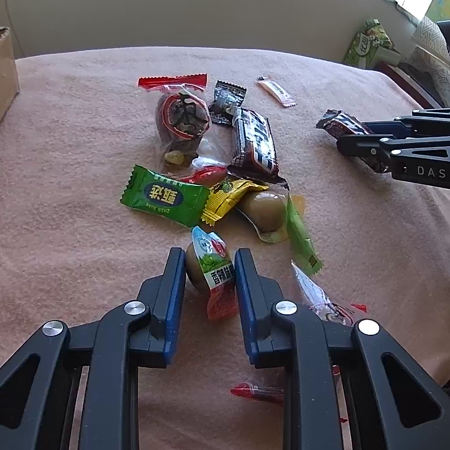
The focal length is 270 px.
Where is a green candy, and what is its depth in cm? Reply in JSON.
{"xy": [165, 195], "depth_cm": 14.8}
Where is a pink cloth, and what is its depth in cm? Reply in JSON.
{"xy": [60, 246], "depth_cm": 12.4}
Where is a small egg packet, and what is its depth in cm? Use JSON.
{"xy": [216, 273], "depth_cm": 10.4}
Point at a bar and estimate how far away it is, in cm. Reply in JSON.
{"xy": [342, 122], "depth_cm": 20.8}
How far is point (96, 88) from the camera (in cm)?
21.4
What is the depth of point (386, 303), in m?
0.13
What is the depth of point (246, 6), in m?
0.63
